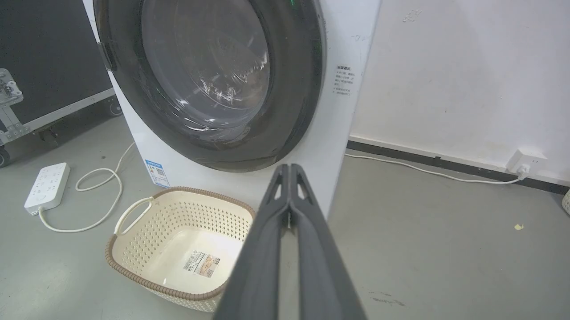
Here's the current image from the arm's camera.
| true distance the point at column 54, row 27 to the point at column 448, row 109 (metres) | 1.59 |
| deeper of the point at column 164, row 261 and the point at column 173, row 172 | point at column 173, row 172 |
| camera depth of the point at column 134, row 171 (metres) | 0.87 |
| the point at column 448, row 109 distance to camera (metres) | 0.80 |
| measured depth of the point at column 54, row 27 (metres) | 0.83 |
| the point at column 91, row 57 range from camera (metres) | 1.00 |
